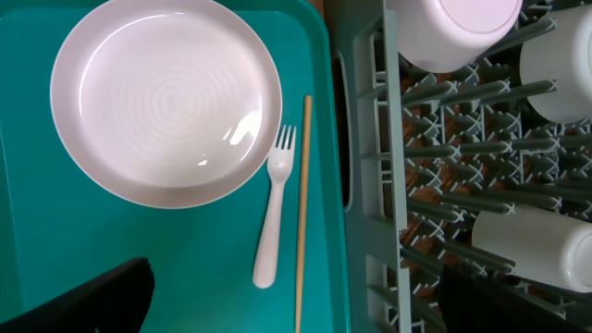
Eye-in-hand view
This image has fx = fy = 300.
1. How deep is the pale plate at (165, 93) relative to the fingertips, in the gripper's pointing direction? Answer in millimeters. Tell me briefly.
200mm.
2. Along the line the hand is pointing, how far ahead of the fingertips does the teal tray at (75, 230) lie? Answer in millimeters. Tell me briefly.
Roughly 138mm ahead of the tips.
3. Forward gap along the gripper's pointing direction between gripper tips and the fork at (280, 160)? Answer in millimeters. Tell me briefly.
Looks like 194mm.
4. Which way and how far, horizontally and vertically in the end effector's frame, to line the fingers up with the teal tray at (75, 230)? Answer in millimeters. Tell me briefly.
Move 193mm left and 92mm down.
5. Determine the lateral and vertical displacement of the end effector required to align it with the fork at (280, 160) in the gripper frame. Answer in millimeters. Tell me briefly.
Shift 15mm left and 50mm down.
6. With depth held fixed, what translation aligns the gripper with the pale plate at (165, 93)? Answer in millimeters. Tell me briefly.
I'd say 118mm left and 13mm up.
